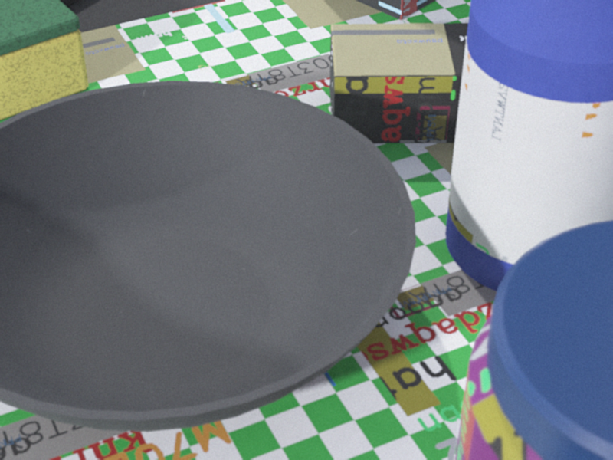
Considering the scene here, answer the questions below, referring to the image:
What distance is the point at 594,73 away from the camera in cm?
32.6

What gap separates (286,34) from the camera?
0.527m

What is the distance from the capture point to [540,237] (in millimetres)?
368

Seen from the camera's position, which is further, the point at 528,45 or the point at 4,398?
the point at 528,45

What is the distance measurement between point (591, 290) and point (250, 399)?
10.2 centimetres

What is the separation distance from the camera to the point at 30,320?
37.1 cm

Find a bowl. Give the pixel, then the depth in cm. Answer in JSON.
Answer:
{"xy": [188, 252], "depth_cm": 39.9}

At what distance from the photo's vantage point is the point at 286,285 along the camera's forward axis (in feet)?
1.264

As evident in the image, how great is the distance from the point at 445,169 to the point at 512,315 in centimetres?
21.8

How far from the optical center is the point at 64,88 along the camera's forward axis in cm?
48.0

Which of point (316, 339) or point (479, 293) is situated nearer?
point (316, 339)

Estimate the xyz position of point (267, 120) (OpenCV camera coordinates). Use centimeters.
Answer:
(-1.5, -4.1, 41.1)

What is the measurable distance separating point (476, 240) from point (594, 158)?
5.5 centimetres

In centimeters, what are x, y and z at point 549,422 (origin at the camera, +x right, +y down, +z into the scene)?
(4.7, 3.7, 21.2)

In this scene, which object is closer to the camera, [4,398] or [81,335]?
[4,398]

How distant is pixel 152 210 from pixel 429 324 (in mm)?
114

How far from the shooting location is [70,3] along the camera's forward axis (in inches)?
21.52

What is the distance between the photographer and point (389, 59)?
44.5 cm
